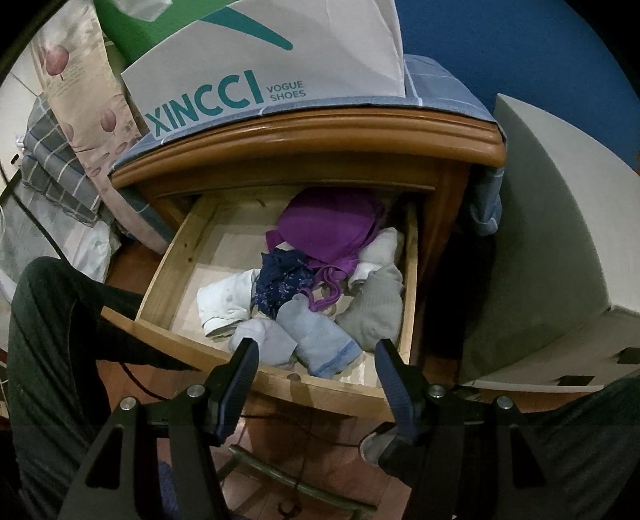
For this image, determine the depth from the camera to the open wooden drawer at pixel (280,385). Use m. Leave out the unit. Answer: 0.158
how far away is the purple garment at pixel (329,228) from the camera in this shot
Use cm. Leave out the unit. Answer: 30.8
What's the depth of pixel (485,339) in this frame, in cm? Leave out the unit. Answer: 29.9
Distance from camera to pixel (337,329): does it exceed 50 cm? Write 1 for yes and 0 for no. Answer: 0
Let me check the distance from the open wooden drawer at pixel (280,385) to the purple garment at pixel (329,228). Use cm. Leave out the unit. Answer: 20.7
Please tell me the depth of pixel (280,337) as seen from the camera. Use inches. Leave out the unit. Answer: 10.1
